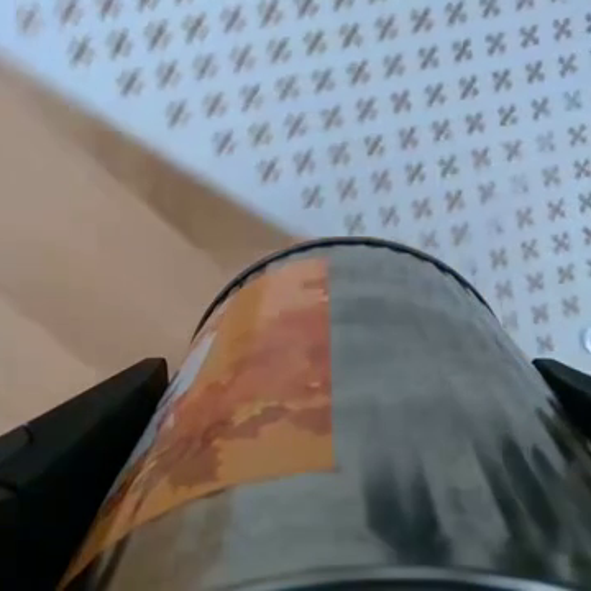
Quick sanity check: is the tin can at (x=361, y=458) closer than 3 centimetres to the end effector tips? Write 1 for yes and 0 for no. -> 0
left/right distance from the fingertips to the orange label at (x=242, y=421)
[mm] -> Maybe 18 millimetres to the left.
